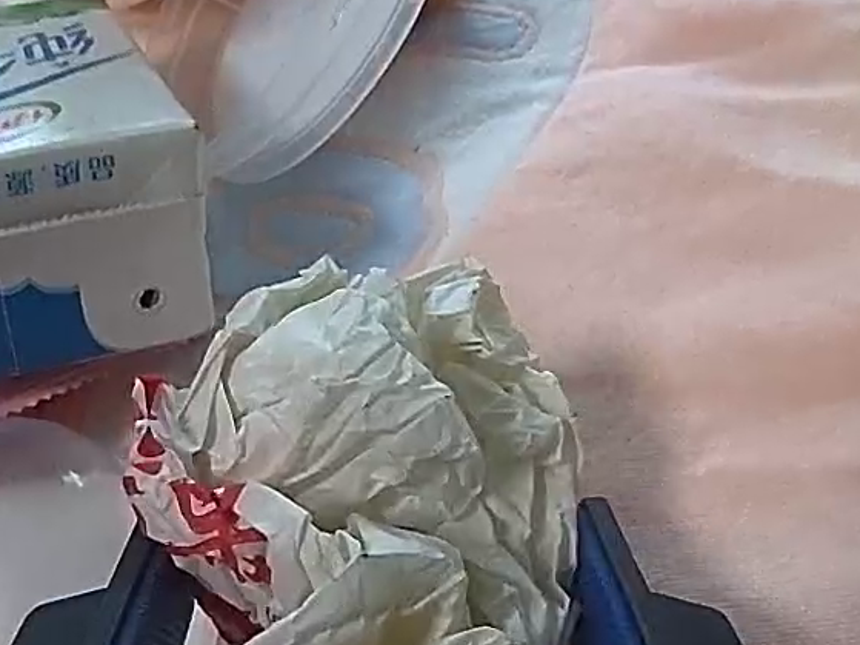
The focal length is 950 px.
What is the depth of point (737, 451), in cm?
13.6
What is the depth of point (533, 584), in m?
0.10
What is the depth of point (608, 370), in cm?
15.3
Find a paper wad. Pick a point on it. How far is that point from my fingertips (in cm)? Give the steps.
Where the fingertips would meet: at (382, 543), depth ≈ 12.9 cm
Paper wad: at (363, 457), depth ≈ 10.3 cm
Forward = object depth - fingertip depth = 10.3 - 12.9 = -2.6 cm
Right of the fingertips ≈ -0.2 cm
Down from the fingertips ≈ -1.7 cm
Distance = √(forward² + right² + down²) = √((-2.6)² + (-0.2)² + (-1.7)²) = 3.1 cm
